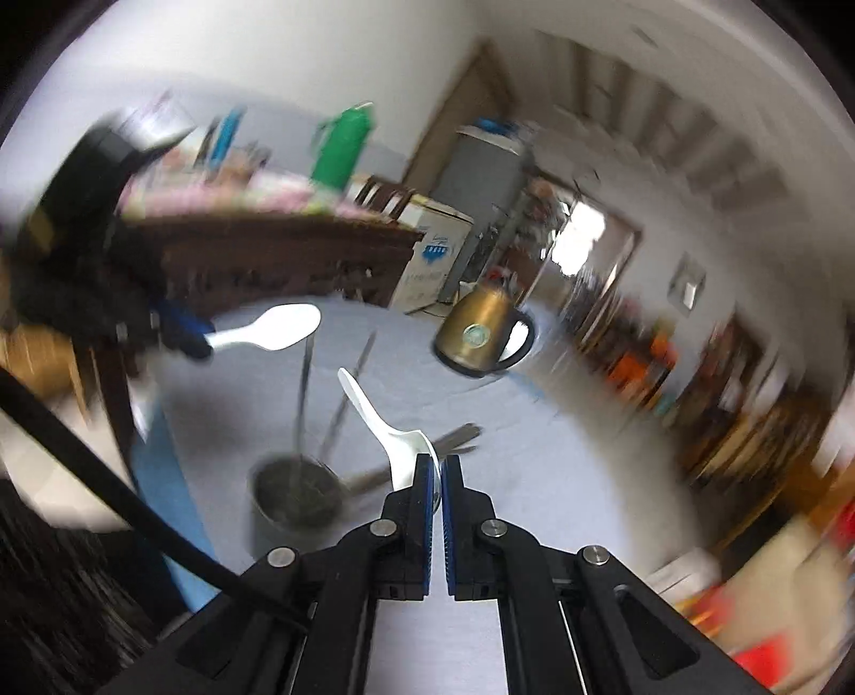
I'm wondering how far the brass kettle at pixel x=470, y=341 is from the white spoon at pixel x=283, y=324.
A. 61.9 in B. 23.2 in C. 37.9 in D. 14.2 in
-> B
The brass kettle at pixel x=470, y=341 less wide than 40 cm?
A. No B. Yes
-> B
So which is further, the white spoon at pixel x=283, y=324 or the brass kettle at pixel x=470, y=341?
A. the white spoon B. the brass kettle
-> B
